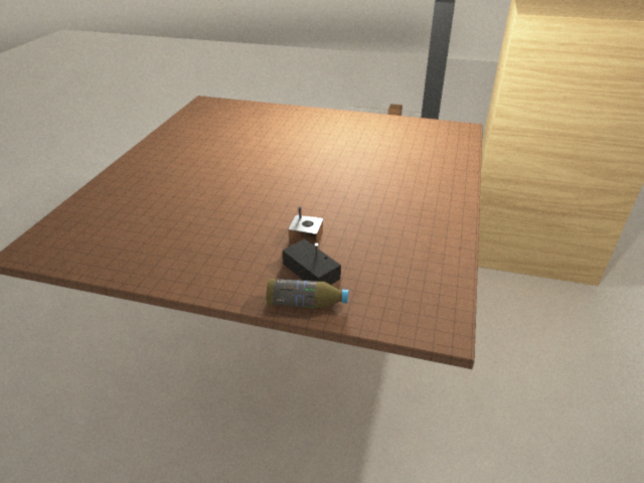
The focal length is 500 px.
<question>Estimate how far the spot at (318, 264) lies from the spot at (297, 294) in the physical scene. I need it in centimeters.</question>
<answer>11.5cm</answer>
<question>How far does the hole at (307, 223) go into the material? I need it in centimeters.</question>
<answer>1.7cm</answer>
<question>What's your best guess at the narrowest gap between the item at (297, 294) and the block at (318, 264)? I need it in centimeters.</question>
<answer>1.0cm</answer>
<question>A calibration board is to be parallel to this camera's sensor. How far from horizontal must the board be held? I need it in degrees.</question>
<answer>53 degrees</answer>
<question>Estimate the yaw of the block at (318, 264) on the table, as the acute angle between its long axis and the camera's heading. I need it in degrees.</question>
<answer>41 degrees</answer>
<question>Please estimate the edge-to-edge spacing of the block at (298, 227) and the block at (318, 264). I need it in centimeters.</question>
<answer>2.8cm</answer>
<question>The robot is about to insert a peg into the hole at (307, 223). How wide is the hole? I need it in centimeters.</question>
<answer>3.3cm</answer>
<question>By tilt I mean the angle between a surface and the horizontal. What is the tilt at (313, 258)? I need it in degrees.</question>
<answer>2 degrees</answer>
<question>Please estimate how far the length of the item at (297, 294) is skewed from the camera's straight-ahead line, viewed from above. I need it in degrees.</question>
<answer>84 degrees</answer>
